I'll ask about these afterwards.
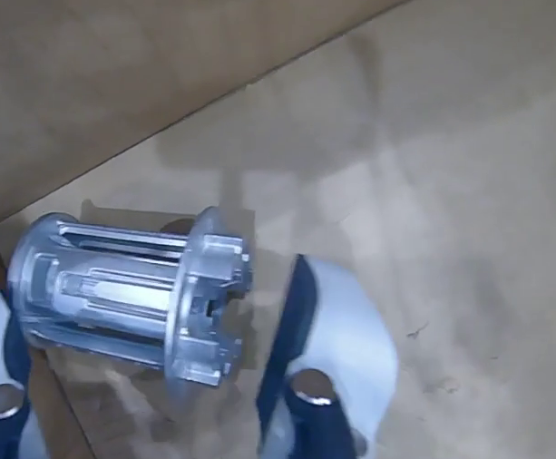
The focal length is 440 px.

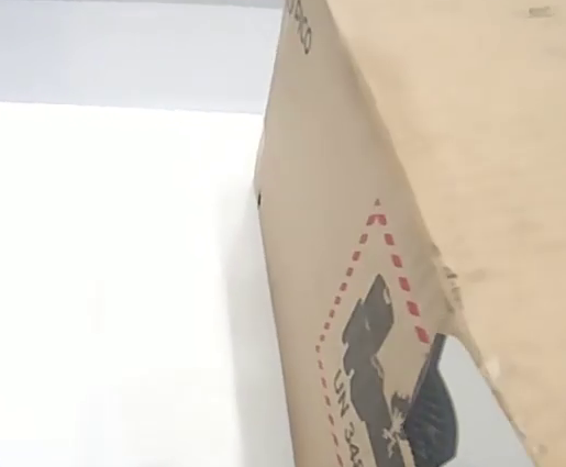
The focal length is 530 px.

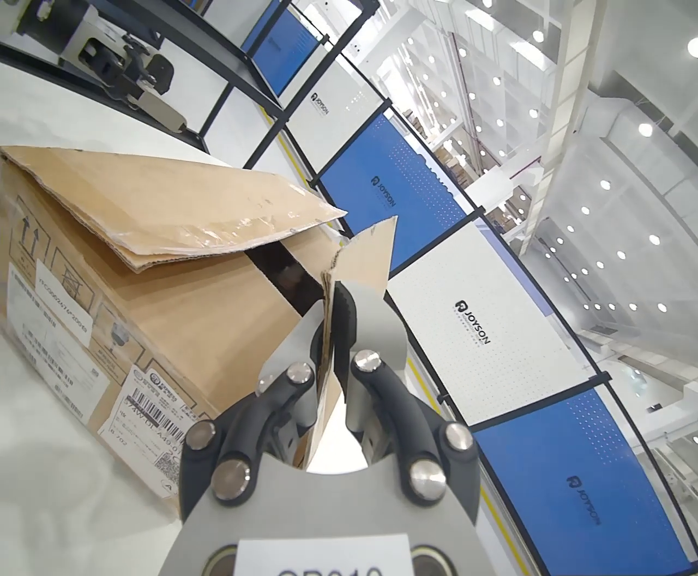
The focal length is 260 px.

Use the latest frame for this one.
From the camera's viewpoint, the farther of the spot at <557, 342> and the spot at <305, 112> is the spot at <305, 112>.
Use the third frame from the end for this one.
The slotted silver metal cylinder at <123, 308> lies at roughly 105 millimetres from the camera.
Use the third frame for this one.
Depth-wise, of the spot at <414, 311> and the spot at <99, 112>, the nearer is the spot at <99, 112>.
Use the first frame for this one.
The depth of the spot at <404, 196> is 162 millimetres.
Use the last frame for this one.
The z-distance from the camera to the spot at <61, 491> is 178 millimetres.
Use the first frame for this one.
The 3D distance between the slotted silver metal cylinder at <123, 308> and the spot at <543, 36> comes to 157 millimetres.
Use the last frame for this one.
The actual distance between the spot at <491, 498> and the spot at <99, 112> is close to 2793 millimetres.
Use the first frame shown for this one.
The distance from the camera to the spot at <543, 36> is 160 millimetres.
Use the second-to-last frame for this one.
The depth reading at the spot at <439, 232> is 147 millimetres.
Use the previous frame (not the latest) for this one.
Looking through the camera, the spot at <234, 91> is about 1625 millimetres away.
